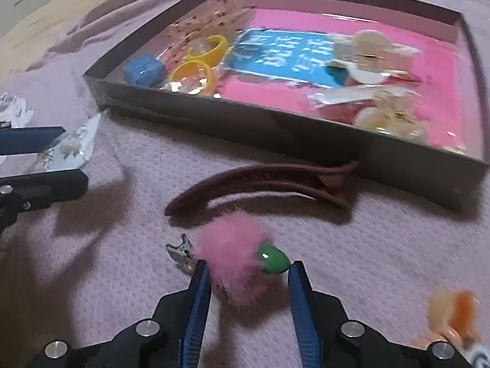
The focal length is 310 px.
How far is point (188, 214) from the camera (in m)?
0.176
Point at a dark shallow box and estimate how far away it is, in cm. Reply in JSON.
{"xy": [448, 178], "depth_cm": 13.7}
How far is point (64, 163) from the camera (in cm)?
15.6
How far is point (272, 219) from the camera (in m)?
0.166
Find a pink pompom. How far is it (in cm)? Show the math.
Pixel: (231, 241)
Endpoints: (215, 218), (264, 291)
Span in pixels = sqrt((264 - 215)^2 + (291 - 218)^2) = 88 px
Actual span: about 3.8 cm
Depth = focal length * actual span / span in pixels = 310 * 3.8 / 88 = 13.4 cm
